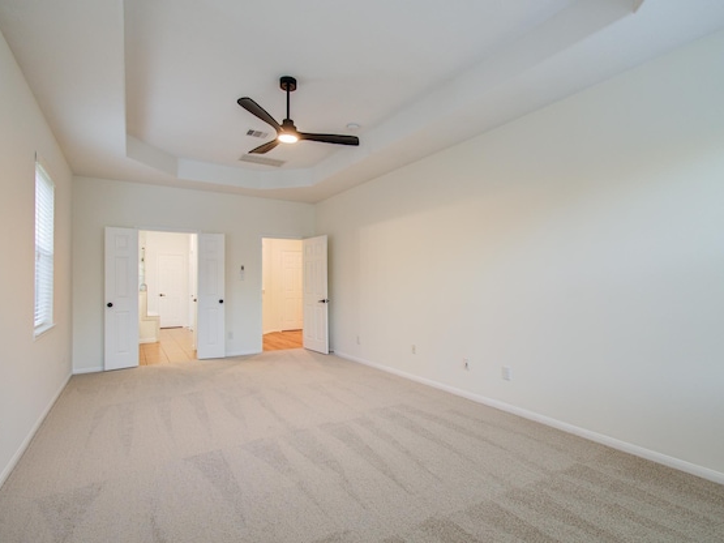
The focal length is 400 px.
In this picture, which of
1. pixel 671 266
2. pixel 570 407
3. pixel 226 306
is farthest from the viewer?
pixel 226 306

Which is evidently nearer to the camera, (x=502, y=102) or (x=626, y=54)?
(x=626, y=54)

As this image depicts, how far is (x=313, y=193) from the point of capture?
22.3ft

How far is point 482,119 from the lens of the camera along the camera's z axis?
12.3 feet

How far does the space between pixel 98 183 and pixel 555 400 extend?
6.44 metres

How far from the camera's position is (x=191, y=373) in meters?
5.49

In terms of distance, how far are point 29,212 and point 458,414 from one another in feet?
13.1

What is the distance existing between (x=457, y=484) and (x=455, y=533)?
1.55 feet

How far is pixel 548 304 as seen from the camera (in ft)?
11.5

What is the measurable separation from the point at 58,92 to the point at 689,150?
4.71m

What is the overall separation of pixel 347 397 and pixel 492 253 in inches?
85.2

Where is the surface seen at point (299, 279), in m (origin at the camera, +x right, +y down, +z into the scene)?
(-1.58, 0.22, 10.12)

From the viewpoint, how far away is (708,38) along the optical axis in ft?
8.34

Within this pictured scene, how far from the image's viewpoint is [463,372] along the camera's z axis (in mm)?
4332

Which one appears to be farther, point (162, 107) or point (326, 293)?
point (326, 293)

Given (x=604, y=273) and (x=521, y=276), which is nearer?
(x=604, y=273)

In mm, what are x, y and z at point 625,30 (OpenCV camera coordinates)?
(1667, -1521, 2487)

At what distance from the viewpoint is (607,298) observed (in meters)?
3.08

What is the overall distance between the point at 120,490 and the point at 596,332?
139 inches

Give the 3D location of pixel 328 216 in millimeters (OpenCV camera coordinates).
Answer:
(-603, -993, 7145)

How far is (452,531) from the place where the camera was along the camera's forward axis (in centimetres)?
204

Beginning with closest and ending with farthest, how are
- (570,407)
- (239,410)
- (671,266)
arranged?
(671,266) < (570,407) < (239,410)

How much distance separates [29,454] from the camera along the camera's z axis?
299cm
